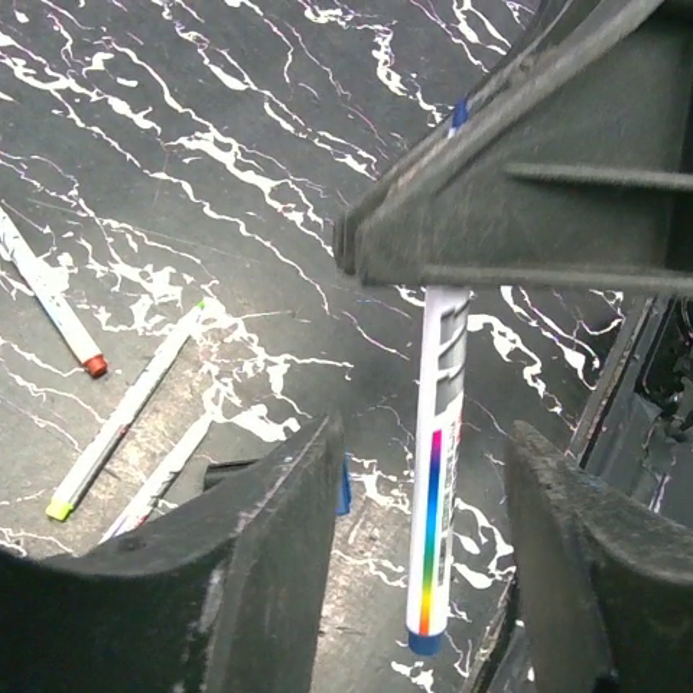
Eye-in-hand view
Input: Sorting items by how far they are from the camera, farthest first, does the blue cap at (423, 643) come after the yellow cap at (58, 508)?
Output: yes
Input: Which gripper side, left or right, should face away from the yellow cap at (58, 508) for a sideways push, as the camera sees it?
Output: right
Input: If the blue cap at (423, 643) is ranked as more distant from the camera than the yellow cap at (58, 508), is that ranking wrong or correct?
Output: wrong
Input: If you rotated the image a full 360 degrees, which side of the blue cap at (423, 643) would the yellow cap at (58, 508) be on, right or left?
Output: left
